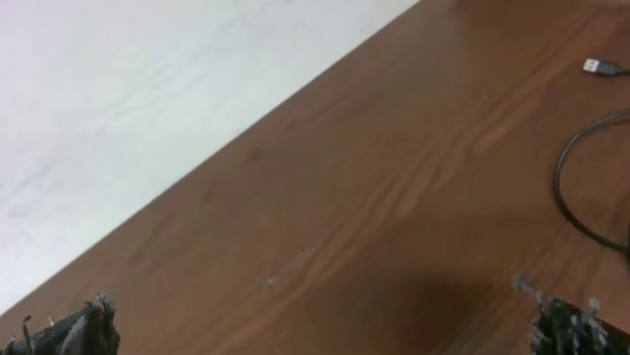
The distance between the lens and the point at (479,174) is 17 inches.
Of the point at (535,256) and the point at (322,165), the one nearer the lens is the point at (535,256).
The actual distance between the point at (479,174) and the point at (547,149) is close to 3 inches.
